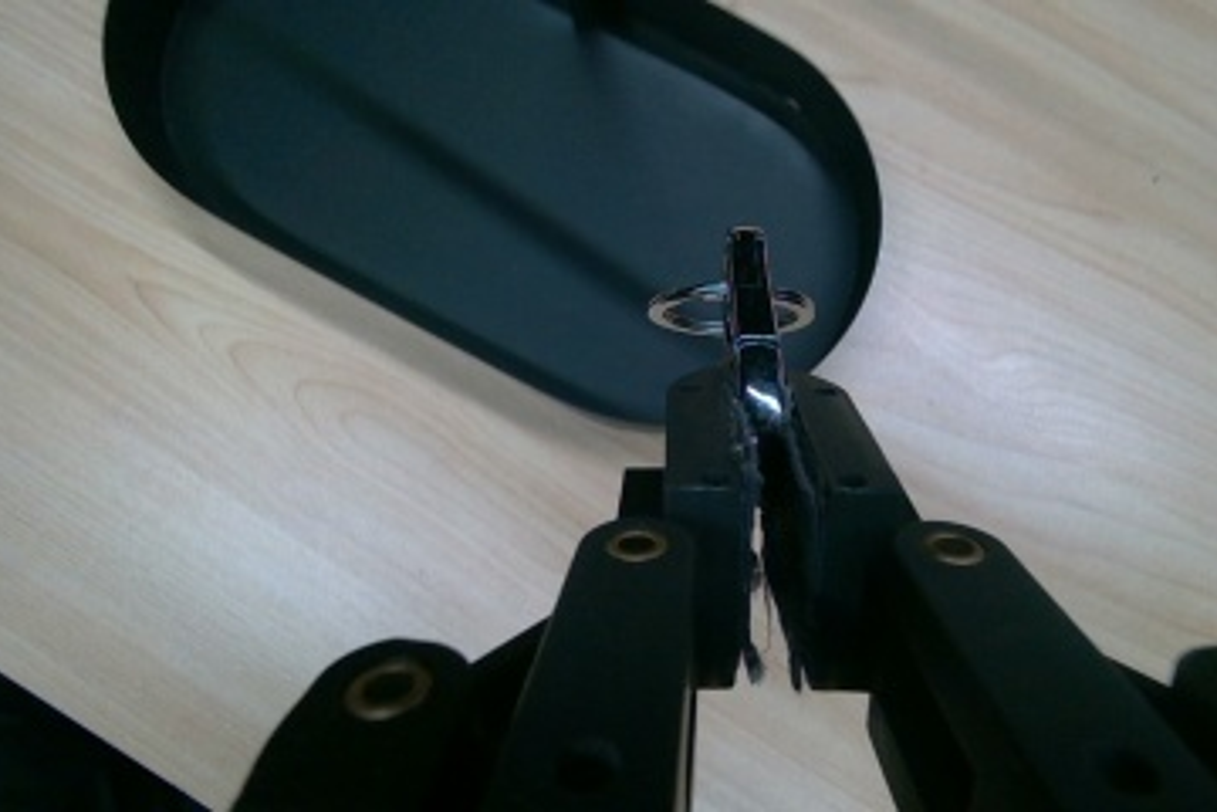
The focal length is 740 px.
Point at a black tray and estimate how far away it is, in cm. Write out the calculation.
Pixel: (502, 157)
Edges: (211, 211), (877, 211)
Size in the image = 877 - 211 = 666 px
Real size: about 25.7 cm
Depth = focal length * real size / size in the image = 740 * 25.7 / 666 = 28.6 cm
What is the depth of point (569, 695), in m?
0.06
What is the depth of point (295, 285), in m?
0.28
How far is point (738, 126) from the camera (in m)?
0.29
